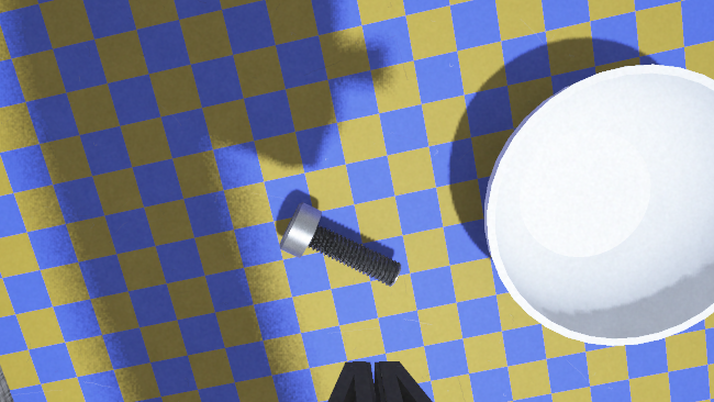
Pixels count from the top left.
- in-plane offset from the gripper's centerline to the bowl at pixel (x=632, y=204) (centimetres; count right and down as positive): (12.6, -1.2)
- point (x=157, y=138) up/down from approach axis (gripper frame) (centimetres; use signs: + is down): -4.0
- lateral correction for point (x=157, y=138): left
- left or right from the jaws to point (x=113, y=343): left
- fingertip-to-bolt distance (centimetres): 10.1
- forward distance from the gripper tips along the approach axis to point (x=157, y=138) (centimetres): 11.9
